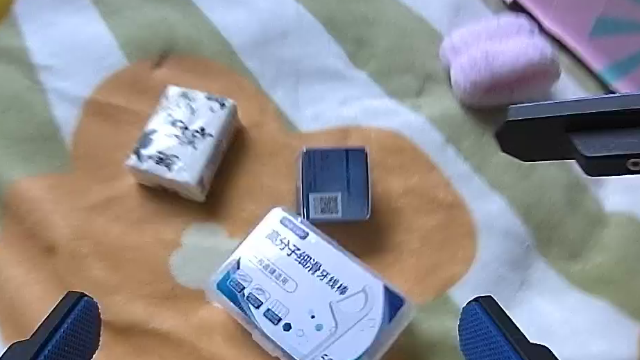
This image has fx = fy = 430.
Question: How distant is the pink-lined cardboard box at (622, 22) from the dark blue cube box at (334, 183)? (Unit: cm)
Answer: My estimate is 26.0cm.

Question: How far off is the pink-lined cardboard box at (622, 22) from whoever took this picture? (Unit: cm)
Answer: Somewhere near 23.0cm.

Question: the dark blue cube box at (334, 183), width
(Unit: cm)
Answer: It's about 3.7cm across.

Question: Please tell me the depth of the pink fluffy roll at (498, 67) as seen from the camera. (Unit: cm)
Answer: Around 24.3cm.

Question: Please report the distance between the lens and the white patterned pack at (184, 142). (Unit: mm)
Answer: Roughly 241mm from the viewpoint.

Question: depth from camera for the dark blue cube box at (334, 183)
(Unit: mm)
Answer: I'd say 215mm.

